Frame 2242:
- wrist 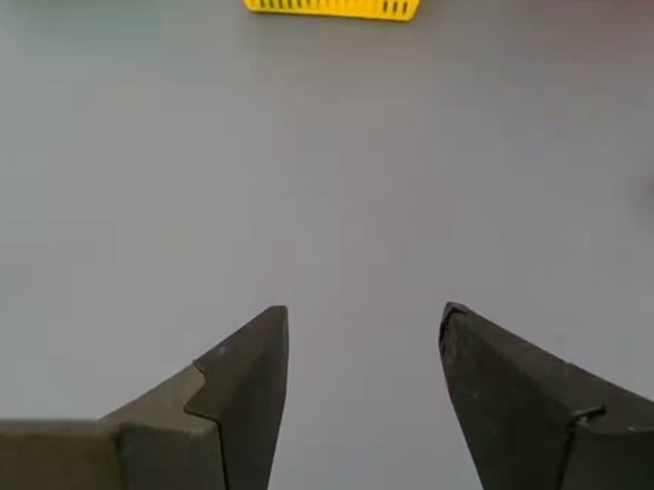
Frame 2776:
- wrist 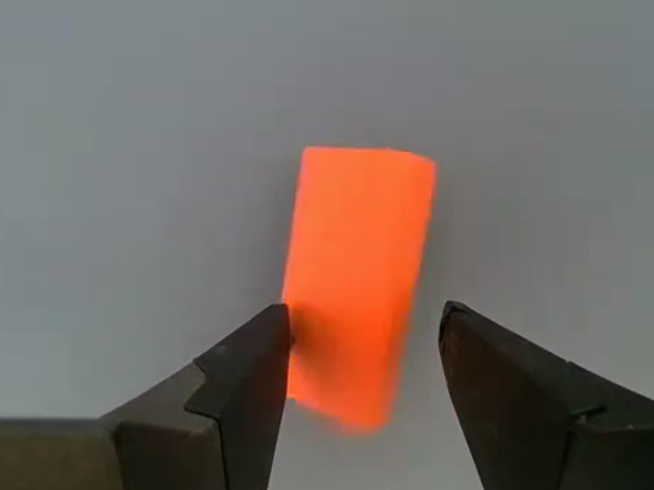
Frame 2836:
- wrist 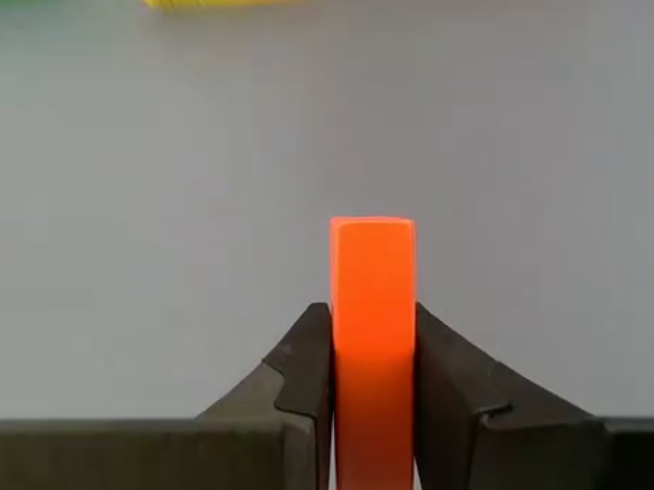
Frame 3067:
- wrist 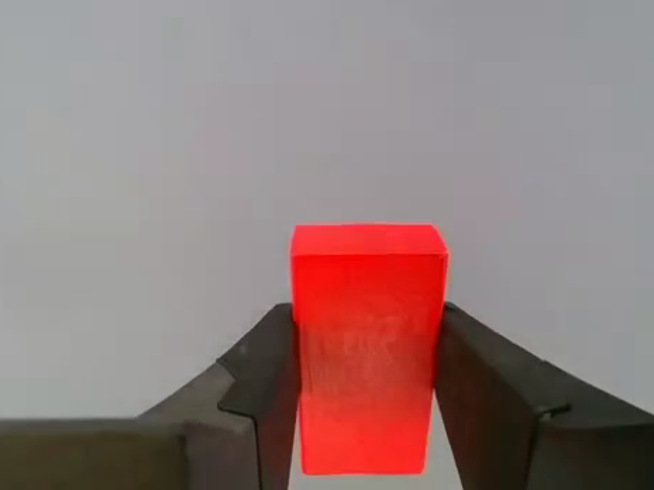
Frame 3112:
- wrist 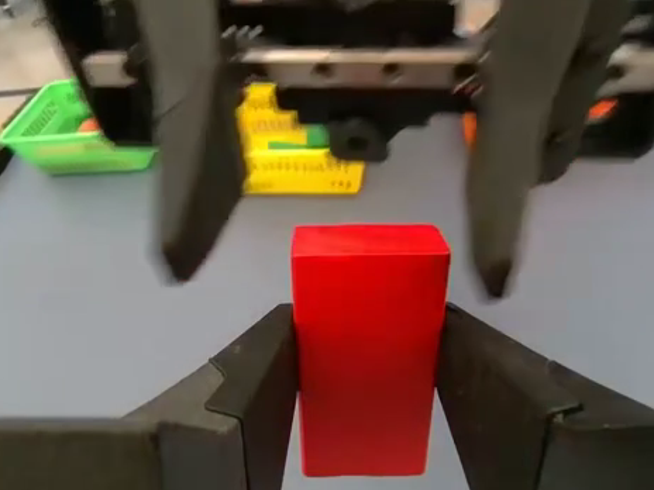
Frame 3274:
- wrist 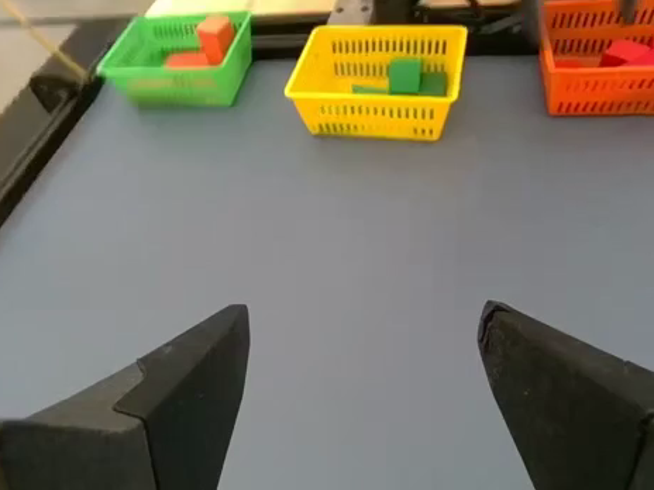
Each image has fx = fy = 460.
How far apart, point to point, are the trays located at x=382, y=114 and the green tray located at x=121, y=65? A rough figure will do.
31 cm.
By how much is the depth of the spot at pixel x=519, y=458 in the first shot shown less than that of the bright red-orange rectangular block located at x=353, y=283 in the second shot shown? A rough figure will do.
3 cm.
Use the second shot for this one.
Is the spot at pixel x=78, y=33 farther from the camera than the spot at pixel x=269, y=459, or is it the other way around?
The spot at pixel x=78, y=33.
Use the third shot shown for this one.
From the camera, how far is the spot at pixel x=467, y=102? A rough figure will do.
29 cm.
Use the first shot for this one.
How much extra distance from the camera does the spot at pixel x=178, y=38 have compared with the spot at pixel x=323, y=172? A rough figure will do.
6 cm.
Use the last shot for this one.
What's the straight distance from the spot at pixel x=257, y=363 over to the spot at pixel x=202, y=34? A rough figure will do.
37 cm.
